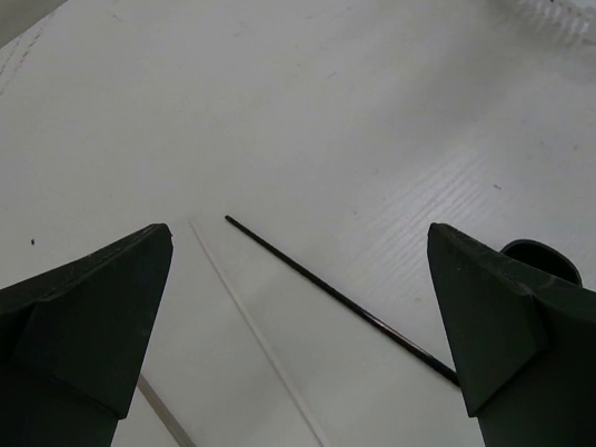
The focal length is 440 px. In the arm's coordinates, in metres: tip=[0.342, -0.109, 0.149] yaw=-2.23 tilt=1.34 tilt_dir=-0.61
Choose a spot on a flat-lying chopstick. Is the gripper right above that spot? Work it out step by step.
Flat-lying chopstick: at (331, 292)
Going straight down, the gripper lands at: (349, 304)
Gap right in the image ≈ -0.011 m
Gap up in the image ≈ 0.007 m
Image right, in the arm's axes = (cos(yaw), sin(yaw)) = (cos(-2.23), sin(-2.23)) = (-0.612, -0.790)
Image up, in the arm's axes = (-sin(yaw), cos(yaw)) = (0.790, -0.612)
Move = gap right × image right + gap up × image up = -0.011 × (-0.612, -0.790) + 0.007 × (0.790, -0.612) = (0.012, 0.004) m
Target = tip + move = (0.342, -0.109) + (0.012, 0.004) = (0.354, -0.105) m
Length of the move = √(0.012² + 0.004²) = 0.013 m
Lined up (within 0.02 m)? 0.013 < 0.02, so yes
